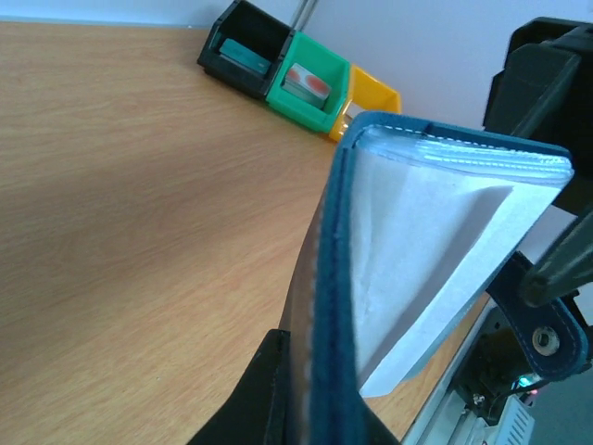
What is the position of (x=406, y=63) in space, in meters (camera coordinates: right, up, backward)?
(0.235, 0.326, -0.752)

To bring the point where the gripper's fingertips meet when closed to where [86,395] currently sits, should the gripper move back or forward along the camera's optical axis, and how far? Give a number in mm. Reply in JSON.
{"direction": "forward", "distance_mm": 189}

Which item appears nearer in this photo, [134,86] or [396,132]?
[396,132]

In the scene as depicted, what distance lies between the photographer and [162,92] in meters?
0.529

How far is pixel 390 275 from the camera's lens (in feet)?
0.299

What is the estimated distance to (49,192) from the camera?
36.6 centimetres

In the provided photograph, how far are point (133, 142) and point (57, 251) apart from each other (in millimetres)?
173

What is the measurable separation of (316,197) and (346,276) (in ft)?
1.601

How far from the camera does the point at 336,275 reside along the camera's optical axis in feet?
0.215

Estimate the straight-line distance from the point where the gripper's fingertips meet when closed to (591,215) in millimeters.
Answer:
90

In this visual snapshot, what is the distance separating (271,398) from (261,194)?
1.468 ft

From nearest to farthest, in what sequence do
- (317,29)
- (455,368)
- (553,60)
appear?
1. (553,60)
2. (455,368)
3. (317,29)

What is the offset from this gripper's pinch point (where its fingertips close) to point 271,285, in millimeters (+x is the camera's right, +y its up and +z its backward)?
(-26, -42, -328)

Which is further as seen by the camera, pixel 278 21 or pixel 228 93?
pixel 278 21

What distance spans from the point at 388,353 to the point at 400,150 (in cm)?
6.5

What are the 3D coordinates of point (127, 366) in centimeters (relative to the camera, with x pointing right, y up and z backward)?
(-14.2, -12.6, -30.9)

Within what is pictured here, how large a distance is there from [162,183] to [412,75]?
22.55 inches

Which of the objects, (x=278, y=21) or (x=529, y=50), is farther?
(x=278, y=21)

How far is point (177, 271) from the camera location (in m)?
0.381

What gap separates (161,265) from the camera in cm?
37.6

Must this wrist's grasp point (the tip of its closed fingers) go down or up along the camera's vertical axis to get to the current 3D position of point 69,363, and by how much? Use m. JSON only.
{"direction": "down", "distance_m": 0.083}

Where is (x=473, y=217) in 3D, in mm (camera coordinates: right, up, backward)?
(46, 1, -92)

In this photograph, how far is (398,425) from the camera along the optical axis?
39.4 cm

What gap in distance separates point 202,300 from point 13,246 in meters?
0.176

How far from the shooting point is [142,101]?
0.500m

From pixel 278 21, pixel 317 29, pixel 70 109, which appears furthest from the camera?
pixel 317 29

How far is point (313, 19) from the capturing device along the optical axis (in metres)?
0.863
